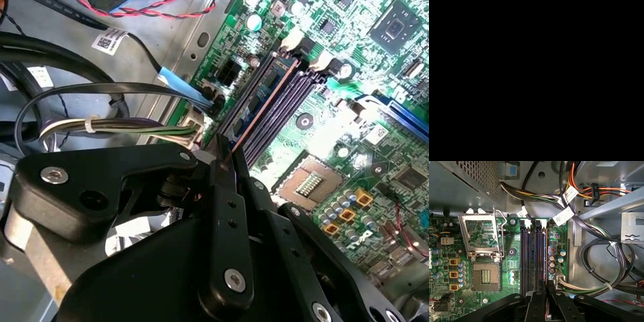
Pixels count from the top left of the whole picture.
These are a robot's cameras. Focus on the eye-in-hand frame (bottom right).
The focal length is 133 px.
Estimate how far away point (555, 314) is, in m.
0.099
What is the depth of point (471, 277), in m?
0.191
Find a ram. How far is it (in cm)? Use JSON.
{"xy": [545, 258], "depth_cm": 18.6}
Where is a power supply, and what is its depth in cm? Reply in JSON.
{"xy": [463, 181], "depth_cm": 8.5}
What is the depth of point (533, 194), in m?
0.185
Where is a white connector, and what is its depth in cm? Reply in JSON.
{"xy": [559, 279], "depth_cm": 17.0}
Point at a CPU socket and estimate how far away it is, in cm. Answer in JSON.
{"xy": [486, 276], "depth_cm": 19.3}
